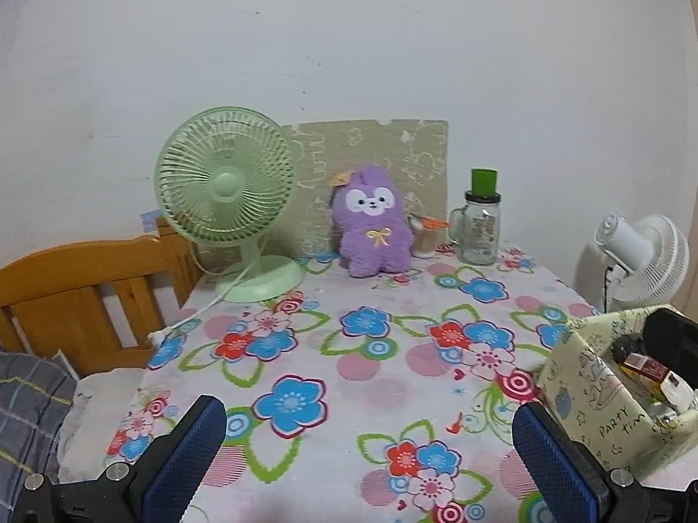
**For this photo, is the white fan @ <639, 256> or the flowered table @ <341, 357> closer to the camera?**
The flowered table is nearer.

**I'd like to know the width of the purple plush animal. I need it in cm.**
My estimate is 13.3 centimeters.

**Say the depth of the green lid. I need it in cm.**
The depth is 59.9 centimeters.

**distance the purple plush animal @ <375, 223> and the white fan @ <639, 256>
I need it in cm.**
About 68.3 centimeters.

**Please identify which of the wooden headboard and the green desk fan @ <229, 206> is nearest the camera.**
The green desk fan is the nearer one.

